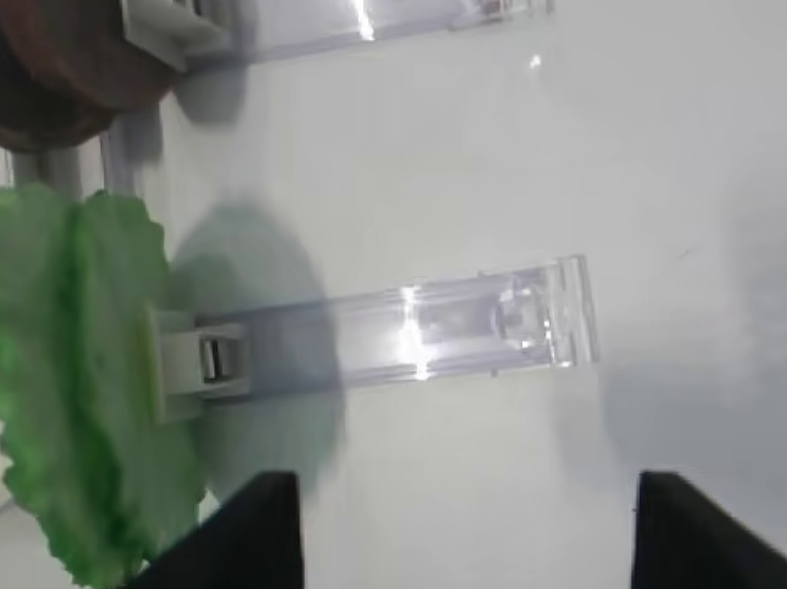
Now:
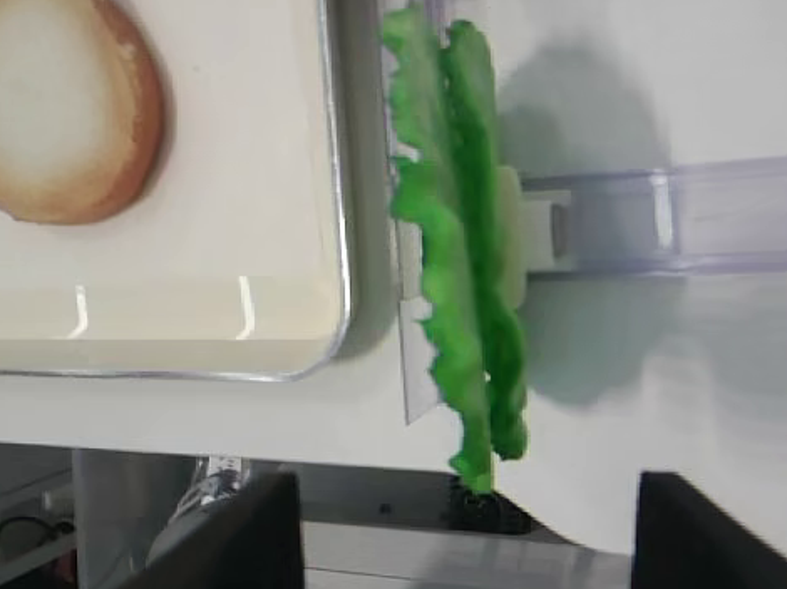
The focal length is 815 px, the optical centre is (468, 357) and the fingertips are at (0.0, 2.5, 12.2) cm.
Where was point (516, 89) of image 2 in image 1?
[196, 242]
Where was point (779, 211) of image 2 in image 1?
[409, 331]
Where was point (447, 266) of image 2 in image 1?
[16, 388]
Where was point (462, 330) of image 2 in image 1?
[38, 442]
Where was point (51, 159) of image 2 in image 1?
out of view
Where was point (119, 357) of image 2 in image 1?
out of view
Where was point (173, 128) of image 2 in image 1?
out of view
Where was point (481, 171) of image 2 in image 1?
[79, 309]
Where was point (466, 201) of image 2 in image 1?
[62, 335]
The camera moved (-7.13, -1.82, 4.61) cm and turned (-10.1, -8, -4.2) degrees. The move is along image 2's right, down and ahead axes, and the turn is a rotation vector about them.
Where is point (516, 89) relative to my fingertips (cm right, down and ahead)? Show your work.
Match in image 1: (196, 242)
Lens distortion: small
Corrected for the turn = (196, 242) rotated by (10.1, 8, 4.2) degrees = (323, 81)
Shift in x = 323 - 516 = -193 px
Pixels from centre = 323 - 468 = -145 px
Depth = (focal length * move right - pixels from centre * move ahead) / shift = (815 * (-7.13) - (-145) * 4.61) / (-193) = (-5810.95 - (-668.45)) / (-193) = -5142.5 / (-193) = 26.6 cm
Right of the camera = (x - centre x) * depth / focal length = (516 - 468) * 26.6 / 815 = 1.6 cm
Down from the camera = (y - centre y) * depth / focal length = (89 - 357) * 26.6 / 815 = -8.7 cm
From the fingertips = (right, down, depth) - fingertips = (1.6, -8.7, 26.6) - (0.0, 2.5, 12.2) = (1.6, -11.2, 14.4) cm
Between the fingers? no
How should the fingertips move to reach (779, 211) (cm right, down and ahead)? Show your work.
Match in image 1: (409, 331)
Lens distortion: small
Corrected for the turn = (409, 331) rotated by (10.1, 8, 4.2) degrees = (531, 185)
Shift in x = 531 - 779 = -248 px
Pixels from centre = 531 - 468 = 63 px
Depth = (focal length * move right - pixels from centre * move ahead) / shift = (815 * (-7.13) - 63 * 4.61) / (-248) = (-5810.95 - 290.43) / (-248) = -6101.38 / (-248) = 24.6 cm
Right of the camera = (x - centre x) * depth / focal length = (779 - 468) * 24.6 / 815 = 9.4 cm
Down from the camera = (y - centre y) * depth / focal length = (211 - 357) * 24.6 / 815 = -4.4 cm
From the fingertips = (right, down, depth) - fingertips = (9.4, -4.4, 24.6) - (0.0, 2.5, 12.2) = (9.4, -6.9, 12.4) cm
Between the fingers? no
